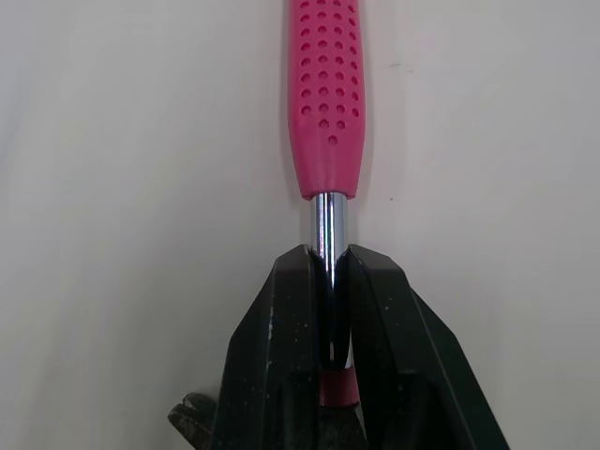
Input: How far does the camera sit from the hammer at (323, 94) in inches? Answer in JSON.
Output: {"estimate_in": 4}
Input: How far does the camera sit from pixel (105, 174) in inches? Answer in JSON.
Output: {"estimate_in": 4}
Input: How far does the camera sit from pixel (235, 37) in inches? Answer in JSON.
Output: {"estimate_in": 5}
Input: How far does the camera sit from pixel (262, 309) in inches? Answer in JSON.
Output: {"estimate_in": 3}
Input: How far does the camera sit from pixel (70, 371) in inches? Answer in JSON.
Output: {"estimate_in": 4}
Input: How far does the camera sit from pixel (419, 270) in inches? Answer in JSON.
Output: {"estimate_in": 4}
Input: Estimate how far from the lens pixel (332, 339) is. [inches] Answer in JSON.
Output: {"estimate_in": 3}
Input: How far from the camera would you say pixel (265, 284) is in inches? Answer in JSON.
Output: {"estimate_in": 3}
